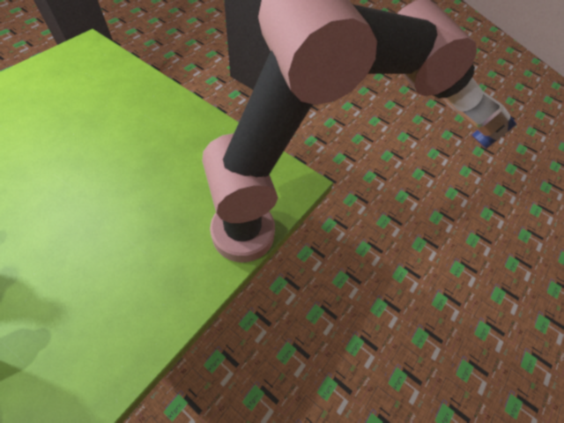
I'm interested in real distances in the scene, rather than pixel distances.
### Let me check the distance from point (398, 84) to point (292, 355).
Roughly 174 cm

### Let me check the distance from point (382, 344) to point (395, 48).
Roughly 118 cm

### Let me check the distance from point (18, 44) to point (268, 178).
Roughly 254 cm

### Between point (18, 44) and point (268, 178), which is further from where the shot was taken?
Point (18, 44)

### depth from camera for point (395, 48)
Roughly 36 cm

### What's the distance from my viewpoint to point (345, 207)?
Roughly 161 cm

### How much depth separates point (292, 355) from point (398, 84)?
Roughly 88 cm

